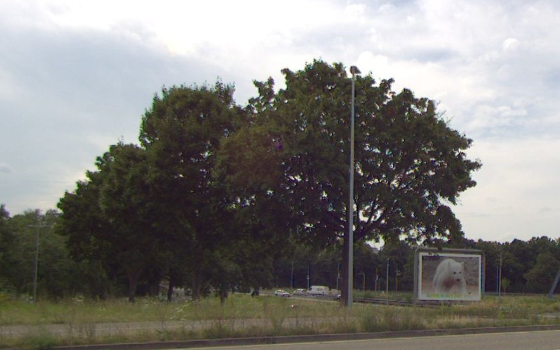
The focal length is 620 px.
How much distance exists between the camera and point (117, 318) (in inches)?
626

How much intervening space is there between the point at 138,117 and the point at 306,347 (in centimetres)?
3365

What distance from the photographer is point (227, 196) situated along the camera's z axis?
122ft

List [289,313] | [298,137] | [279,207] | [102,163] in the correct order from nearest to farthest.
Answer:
[289,313]
[298,137]
[279,207]
[102,163]

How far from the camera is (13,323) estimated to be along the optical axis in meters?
14.8

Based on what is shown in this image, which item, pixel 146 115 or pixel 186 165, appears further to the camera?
pixel 146 115

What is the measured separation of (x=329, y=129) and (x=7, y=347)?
25.8m

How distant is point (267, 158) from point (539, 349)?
20600 millimetres

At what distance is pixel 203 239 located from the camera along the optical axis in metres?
41.4

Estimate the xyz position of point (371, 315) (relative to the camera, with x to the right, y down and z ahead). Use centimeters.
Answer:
(224, 332, 1508)

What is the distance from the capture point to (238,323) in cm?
1392

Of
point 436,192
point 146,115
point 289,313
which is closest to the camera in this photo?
point 289,313

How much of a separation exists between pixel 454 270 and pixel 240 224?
35426mm

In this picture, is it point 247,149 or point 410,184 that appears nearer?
point 247,149

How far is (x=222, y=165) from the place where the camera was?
31911mm

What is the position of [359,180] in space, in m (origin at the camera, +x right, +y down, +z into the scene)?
(4.60, 0.29, 35.81)

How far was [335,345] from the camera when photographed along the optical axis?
11.8 metres

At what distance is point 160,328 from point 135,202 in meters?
27.8

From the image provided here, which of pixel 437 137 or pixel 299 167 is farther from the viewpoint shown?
pixel 299 167

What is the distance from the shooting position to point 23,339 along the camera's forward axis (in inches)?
466

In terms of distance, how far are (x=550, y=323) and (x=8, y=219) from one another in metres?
74.4

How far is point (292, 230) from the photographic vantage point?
39254 mm

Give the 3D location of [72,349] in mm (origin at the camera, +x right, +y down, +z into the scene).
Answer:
(-3747, 3081, 11752)
